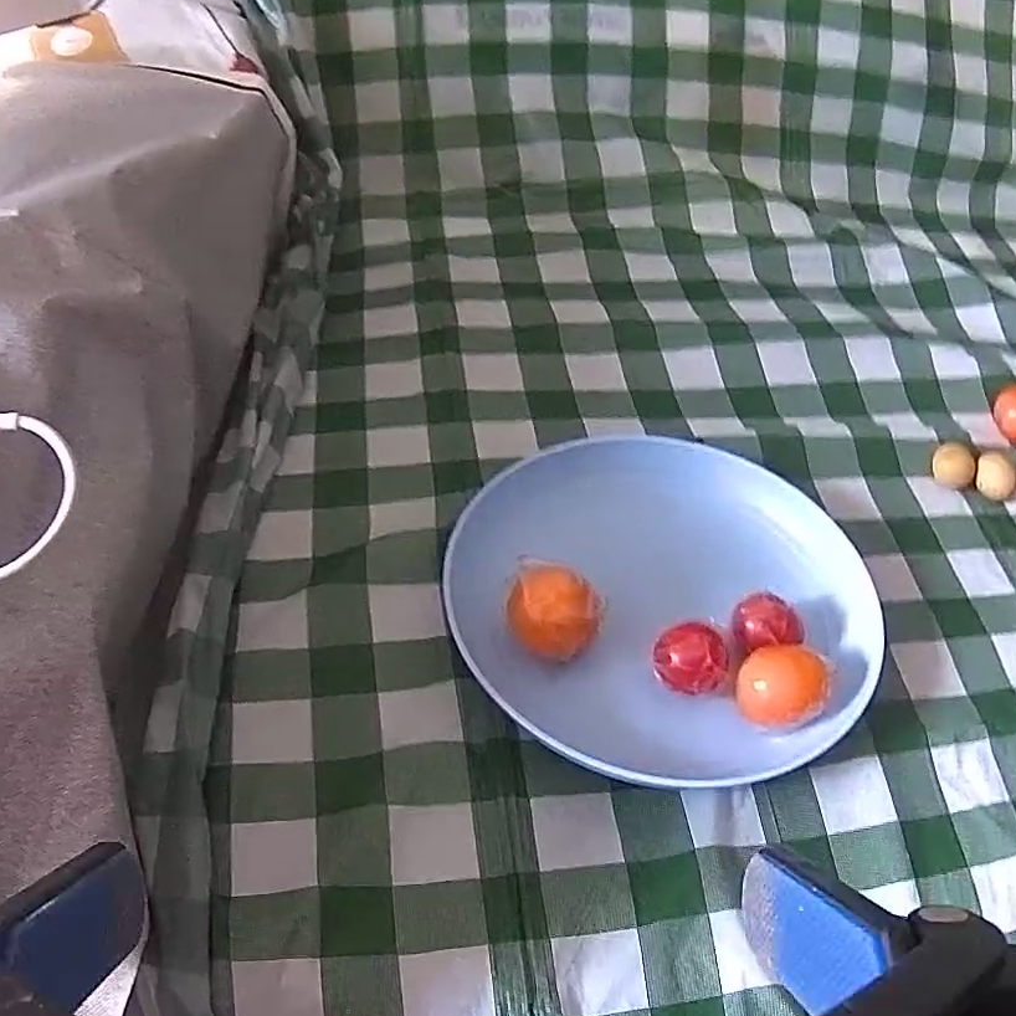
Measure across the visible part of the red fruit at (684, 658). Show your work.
True size ≈ 3.2 cm
Edge pixels: (652, 658), (728, 658)
Apparent size = 728 - 652 = 76 px
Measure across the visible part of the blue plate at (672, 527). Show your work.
True size ≈ 19.7 cm
Edge pixels: (449, 541), (876, 683)
Apparent size = √((876 - 449)² + (683 - 541)²) = 450 px
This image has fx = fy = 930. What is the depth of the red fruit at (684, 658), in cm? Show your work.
Depth = focal length × true size / apparent size = 930 × 3.2 / 76 = 39.2 cm
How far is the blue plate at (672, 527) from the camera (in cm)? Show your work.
Depth = focal length × true size / apparent size = 930 × 19.7 / 450 = 40.7 cm
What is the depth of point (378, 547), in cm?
43.3
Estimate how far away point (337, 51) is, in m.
0.584
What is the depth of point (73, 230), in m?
0.357
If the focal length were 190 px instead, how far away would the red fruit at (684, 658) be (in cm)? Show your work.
Depth = focal length × true size / apparent size = 190 × 3.2 / 76 = 8.0 cm
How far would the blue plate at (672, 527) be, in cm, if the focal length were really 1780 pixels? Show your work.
Depth = focal length × true size / apparent size = 1780 × 19.7 / 450 = 77.9 cm
